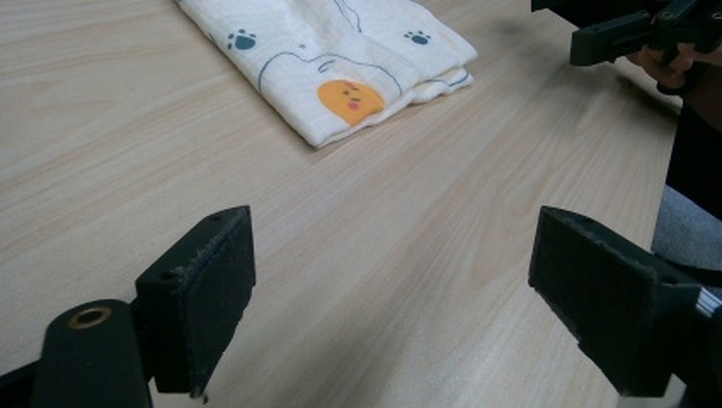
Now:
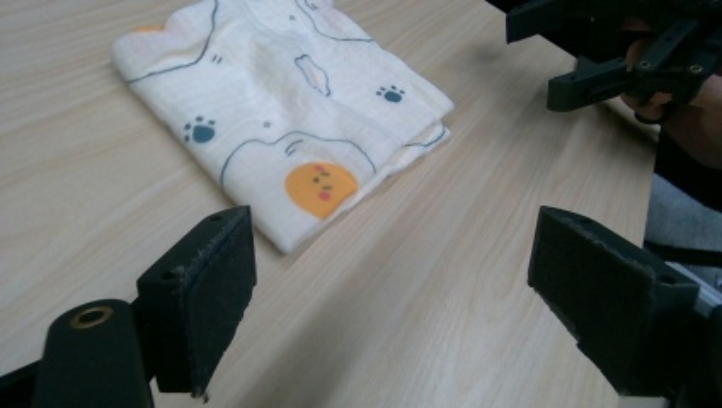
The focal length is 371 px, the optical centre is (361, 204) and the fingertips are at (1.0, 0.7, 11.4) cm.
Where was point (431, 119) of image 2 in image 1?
[455, 61]
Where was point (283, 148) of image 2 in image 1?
[316, 66]
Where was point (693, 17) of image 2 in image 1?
out of view
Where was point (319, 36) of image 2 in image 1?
out of view
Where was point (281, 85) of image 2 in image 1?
[316, 15]
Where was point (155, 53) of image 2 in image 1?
out of view
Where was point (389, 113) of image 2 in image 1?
[415, 52]
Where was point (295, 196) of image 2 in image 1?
[326, 102]
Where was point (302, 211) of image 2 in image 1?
[332, 114]
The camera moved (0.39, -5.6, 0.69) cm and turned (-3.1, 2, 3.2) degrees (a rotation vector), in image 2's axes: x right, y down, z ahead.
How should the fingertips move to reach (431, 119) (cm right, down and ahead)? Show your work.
In image 1: (455, 61)
Lens distortion: small
Without the rotation = (455, 61) rotated by (3.1, -2, -3.2) degrees = (435, 34)
Disparity in y = 34 - 119 = -85 px
Pixels from centre = 34 - 204 = -170 px
Depth = (focal length · move down - pixels from centre · move ahead) / disparity = (371 · (-5.6) - (-170) · 0.69) / (-85) = (-2077.6 - (-117.3)) / (-85) = -1960.3 / (-85) = 23.1 cm
Right of the camera = (x - centre x) · depth / focal length = (431 - 361) · 23.1 / 371 = 4.4 cm
Down from the camera = (y - centre y) · depth / focal length = (119 - 204) · 23.1 / 371 = -5.3 cm
From the fingertips = (right, down, depth) - fingertips = (4.4, -5.3, 23.1) - (1.0, 0.7, 11.4) = (3.4, -6.0, 11.7) cm
Between the fingers? no
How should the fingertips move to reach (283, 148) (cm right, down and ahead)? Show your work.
In image 1: (316, 66)
Lens distortion: small
Without the rotation = (316, 66) rotated by (3.1, -2, -3.2) degrees = (293, 45)
Disparity in y = 45 - 148 = -103 px
Pixels from centre = 45 - 204 = -159 px
Depth = (focal length · move down - pixels from centre · move ahead) / disparity = (371 · (-5.6) - (-159) · 0.69) / (-103) = (-2077.6 - (-109.71)) / (-103) = -1967.89 / (-103) = 19.1 cm
Right of the camera = (x - centre x) · depth / focal length = (283 - 361) · 19.1 / 371 = -4.0 cm
Down from the camera = (y - centre y) · depth / focal length = (148 - 204) · 19.1 / 371 = -2.9 cm
From the fingertips = (right, down, depth) - fingertips = (-4.0, -2.9, 19.1) - (1.0, 0.7, 11.4) = (-5.0, -3.6, 7.7) cm
Between the fingers? no
